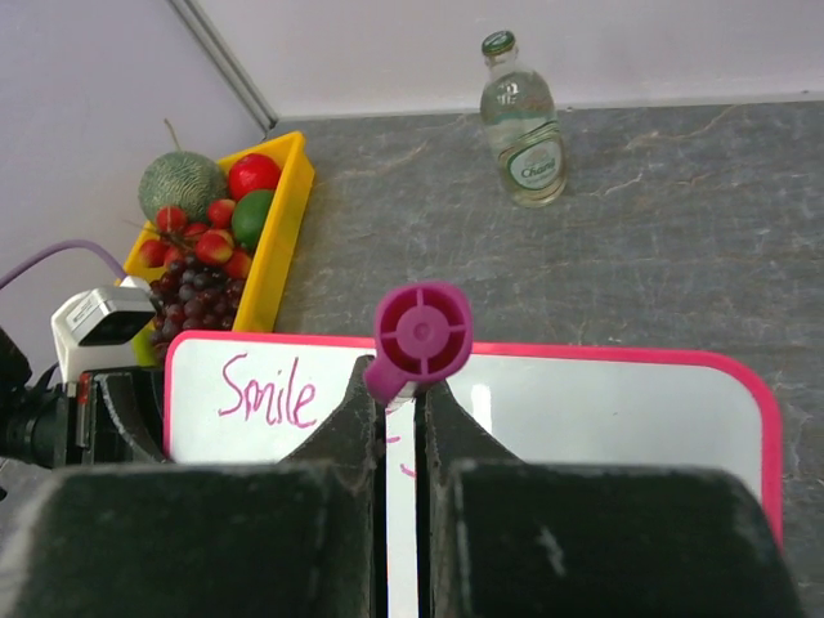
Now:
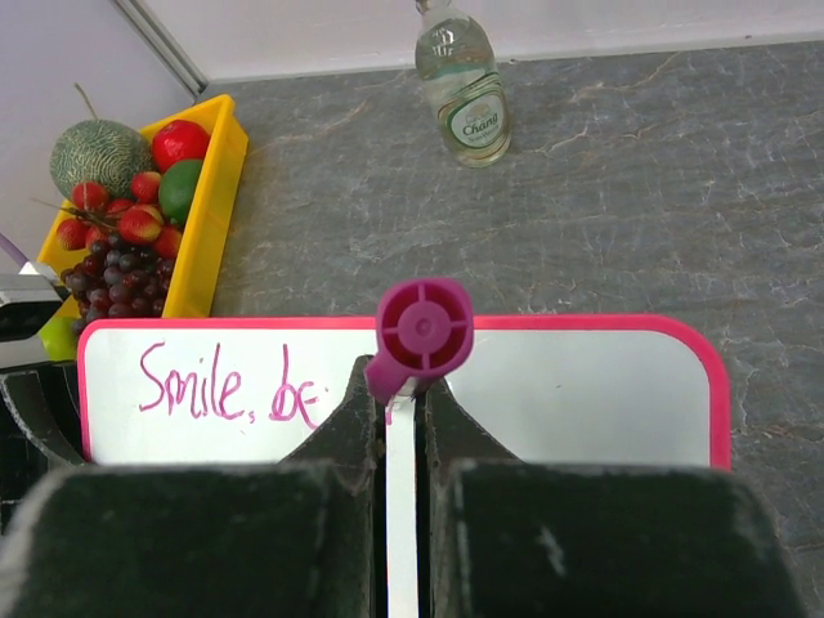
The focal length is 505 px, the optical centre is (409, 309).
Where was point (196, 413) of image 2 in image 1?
[271, 421]
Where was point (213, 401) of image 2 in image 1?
[287, 410]
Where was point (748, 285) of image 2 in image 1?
[802, 332]
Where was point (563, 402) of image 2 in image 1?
[619, 427]
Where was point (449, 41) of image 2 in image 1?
[513, 92]
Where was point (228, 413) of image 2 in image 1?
[301, 422]
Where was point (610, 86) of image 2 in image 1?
[665, 136]
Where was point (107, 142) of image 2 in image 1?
[190, 171]
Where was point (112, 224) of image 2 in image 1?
[190, 246]
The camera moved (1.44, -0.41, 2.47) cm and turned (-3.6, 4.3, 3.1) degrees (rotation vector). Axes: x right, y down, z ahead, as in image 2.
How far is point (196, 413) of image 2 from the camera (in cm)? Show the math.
In image 1: (271, 421)
Lens distortion: small
Without the rotation = (271, 421) rotated by (3.6, -4.3, -3.1) degrees = (237, 399)
Disparity in x = 237 - 196 = 41 px
Pixels from centre = 237 - 409 = -172 px
Depth = (focal length × move right - pixels from centre × move ahead) / disparity = (505 × 1.44 - (-172) × 2.47) / 41 = (727.2 - (-424.84)) / 41 = 1152.04 / 41 = 28.1 cm
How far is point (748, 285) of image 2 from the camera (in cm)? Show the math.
In image 1: (802, 332)
Lens distortion: small
Without the rotation = (802, 332) rotated by (3.6, -4.3, -3.1) degrees = (744, 281)
Disparity in x = 744 - 748 = -4 px, too small to triangulate
Depth ≈ 34.3 cm
